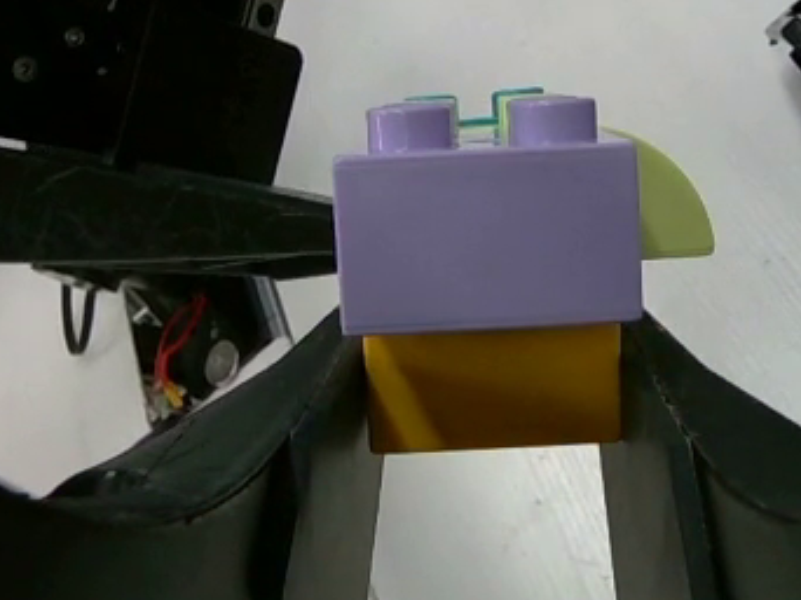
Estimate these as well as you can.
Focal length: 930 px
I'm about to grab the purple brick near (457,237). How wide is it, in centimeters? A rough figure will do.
roughly 2cm
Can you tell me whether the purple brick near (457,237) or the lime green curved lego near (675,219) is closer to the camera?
The purple brick is closest.
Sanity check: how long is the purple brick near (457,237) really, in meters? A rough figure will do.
About 0.03m.
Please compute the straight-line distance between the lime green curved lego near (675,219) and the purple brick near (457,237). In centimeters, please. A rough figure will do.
Estimated: 4cm.
